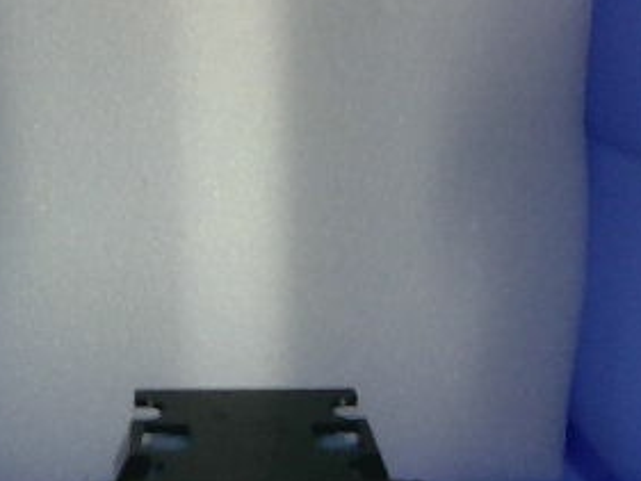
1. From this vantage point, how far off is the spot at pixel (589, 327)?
around 268 mm
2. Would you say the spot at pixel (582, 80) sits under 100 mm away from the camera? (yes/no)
no
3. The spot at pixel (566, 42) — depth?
around 249 mm
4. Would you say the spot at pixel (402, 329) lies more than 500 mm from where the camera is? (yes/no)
no
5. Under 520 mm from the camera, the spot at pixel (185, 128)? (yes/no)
yes
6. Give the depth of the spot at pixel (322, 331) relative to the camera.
around 263 mm
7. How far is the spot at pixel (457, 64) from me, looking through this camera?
around 246 mm
